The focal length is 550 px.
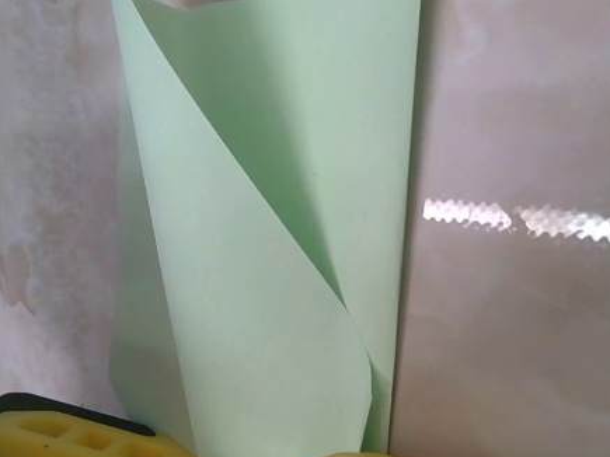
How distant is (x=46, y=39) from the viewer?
184 millimetres

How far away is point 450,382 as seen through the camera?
7.8 cm

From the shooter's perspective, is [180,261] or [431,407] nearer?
[431,407]

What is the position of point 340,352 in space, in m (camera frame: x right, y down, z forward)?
(0.006, 0.021, 0.091)

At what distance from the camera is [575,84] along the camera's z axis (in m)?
0.065

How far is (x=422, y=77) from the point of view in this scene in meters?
0.081

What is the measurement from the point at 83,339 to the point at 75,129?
65mm

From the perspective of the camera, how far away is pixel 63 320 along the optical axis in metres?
0.190

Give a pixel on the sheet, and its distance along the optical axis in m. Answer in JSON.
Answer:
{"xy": [289, 212], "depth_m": 0.099}

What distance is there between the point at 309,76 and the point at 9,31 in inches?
6.31

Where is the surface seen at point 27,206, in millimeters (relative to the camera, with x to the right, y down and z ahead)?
(-99, -7, 208)

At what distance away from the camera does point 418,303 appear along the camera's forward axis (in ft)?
0.270

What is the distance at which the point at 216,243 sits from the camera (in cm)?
10.5

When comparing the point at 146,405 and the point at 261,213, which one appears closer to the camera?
the point at 261,213

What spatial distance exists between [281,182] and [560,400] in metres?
0.058

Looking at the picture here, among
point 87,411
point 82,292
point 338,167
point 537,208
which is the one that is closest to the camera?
point 537,208

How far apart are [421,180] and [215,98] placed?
5.0 cm

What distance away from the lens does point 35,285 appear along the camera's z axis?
0.679 ft
